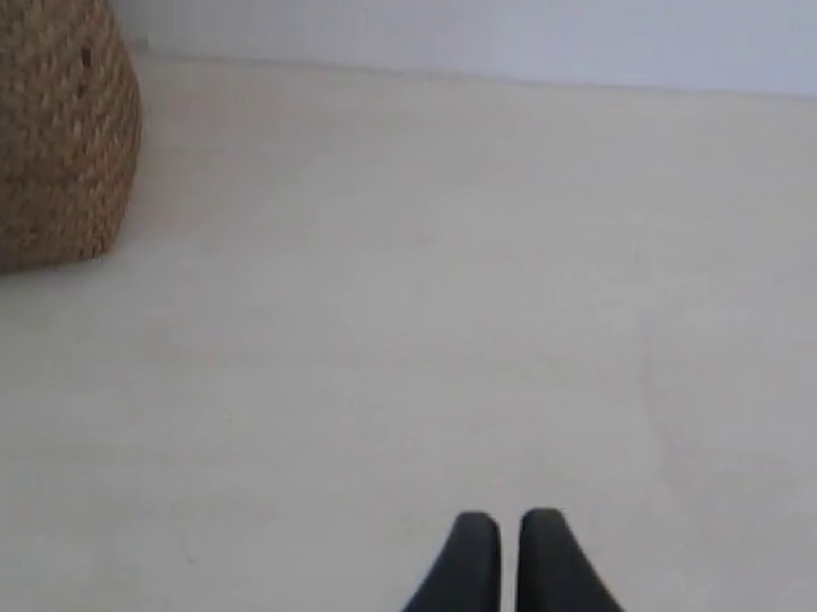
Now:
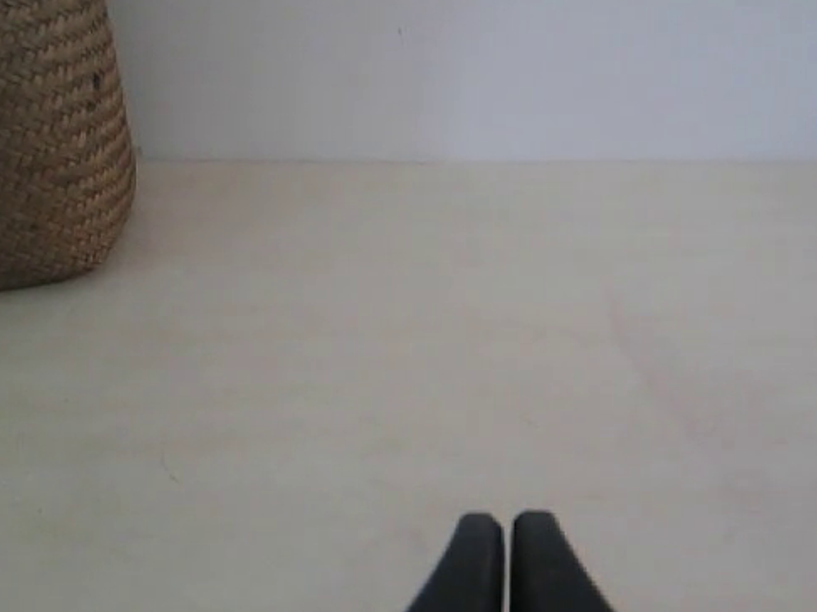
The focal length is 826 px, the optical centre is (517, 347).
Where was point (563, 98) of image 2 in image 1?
[627, 21]
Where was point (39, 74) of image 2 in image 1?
[19, 80]
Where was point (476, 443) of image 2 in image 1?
hidden
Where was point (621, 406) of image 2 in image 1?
[641, 486]
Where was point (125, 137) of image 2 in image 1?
[125, 88]
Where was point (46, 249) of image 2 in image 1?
[50, 246]
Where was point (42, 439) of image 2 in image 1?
[69, 500]
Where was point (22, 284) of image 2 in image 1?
[29, 271]
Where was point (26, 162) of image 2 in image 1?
[16, 171]
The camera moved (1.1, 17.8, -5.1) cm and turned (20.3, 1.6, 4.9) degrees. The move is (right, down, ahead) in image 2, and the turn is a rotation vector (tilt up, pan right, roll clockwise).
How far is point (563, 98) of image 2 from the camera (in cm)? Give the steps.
In image 1: (627, 21)
Lens distortion: small
Corrected for the turn = (627, 21) rotated by (-20.3, -1.6, -4.9) degrees = (582, 323)
Disparity in y = 323 − 98 = 225 px
Pixels from centre = 323 − 347 = -24 px
Depth = (focal length × move down − pixels from centre × move ahead) / disparity = (826 × 17.8 − (-24) × (-5.1)) / 225 = (14702.8 − 122.4) / 225 = 14580.4 / 225 = 64.8 cm
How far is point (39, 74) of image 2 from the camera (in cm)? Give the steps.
In image 1: (19, 80)
Lens distortion: small
Corrected for the turn = (19, 80) rotated by (-20.3, -1.6, -4.9) degrees = (-1, 422)
Disparity in y = 422 − 74 = 348 px
Pixels from centre = 422 − 347 = 75 px
Depth = (focal length × move down − pixels from centre × move ahead) / disparity = (826 × 17.8 − 75 × (-5.1)) / 348 = (14702.8 − (-382.5)) / 348 = 15085.3 / 348 = 43.3 cm
